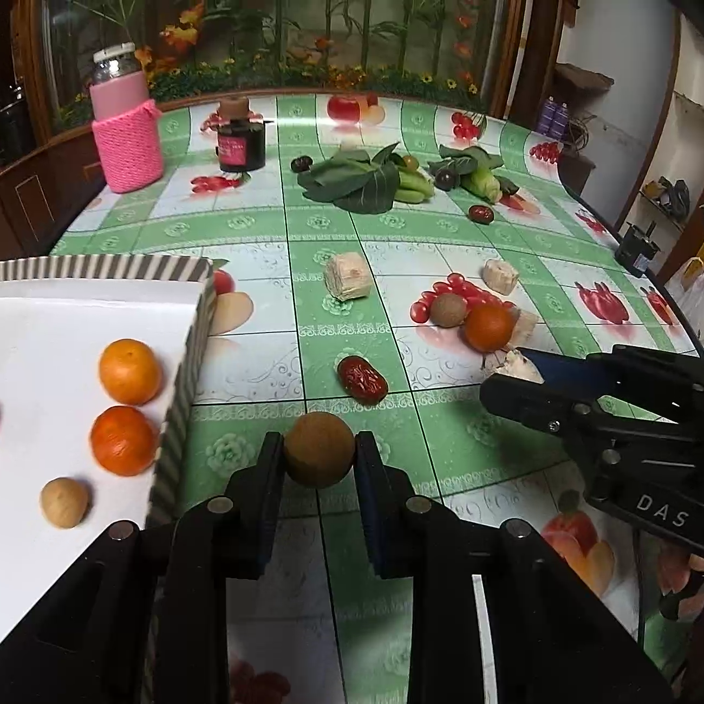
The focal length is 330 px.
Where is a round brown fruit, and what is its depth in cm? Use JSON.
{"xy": [318, 448], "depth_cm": 10.5}
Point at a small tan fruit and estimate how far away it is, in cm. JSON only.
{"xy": [65, 501], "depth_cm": 10.1}
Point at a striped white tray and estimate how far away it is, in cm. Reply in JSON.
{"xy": [63, 303], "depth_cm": 18.6}
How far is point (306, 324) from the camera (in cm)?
20.0
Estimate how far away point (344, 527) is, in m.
0.130
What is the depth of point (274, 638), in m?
0.097
